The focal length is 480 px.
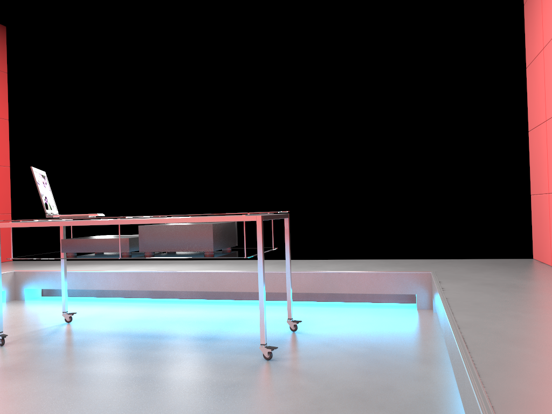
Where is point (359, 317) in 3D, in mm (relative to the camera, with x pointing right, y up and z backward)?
(530, -701, -3042)

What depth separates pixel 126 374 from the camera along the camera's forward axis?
2.09 m

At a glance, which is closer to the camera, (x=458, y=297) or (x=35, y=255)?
(x=458, y=297)

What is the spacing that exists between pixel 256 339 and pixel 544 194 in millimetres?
2308

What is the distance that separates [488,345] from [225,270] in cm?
241

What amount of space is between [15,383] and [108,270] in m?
1.93

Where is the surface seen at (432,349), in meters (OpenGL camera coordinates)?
(0.75, -0.69, -2.31)

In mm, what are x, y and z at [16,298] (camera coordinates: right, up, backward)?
(-2215, -781, -4088)

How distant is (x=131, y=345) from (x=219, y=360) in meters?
0.60

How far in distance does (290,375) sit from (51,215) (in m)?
1.55

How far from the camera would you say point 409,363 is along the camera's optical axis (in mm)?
2121

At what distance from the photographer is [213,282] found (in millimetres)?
3609

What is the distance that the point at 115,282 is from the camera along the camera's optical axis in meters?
3.83

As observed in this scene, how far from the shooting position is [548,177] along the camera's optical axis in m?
3.28

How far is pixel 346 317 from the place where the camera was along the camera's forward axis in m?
3.04

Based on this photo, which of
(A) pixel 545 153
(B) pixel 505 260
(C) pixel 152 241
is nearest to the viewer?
(C) pixel 152 241

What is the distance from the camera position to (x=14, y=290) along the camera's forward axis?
4090 mm

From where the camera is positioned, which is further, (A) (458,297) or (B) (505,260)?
(B) (505,260)

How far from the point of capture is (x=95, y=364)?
2.25 metres

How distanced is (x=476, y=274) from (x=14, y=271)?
12.0ft

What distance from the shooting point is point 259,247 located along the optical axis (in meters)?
2.23

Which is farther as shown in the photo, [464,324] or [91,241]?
[91,241]

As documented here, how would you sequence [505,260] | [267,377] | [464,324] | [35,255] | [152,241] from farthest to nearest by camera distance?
[505,260]
[35,255]
[152,241]
[267,377]
[464,324]
